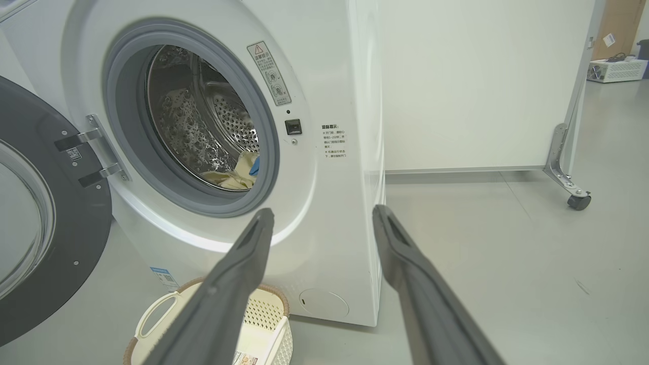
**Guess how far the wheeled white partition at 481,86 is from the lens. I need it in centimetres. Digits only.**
84.0

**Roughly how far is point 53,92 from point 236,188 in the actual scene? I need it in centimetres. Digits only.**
36.8

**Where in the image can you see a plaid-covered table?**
no plaid-covered table in view

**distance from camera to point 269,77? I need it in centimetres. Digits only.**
33.7

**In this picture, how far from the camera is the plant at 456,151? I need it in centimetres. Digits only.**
not in this picture

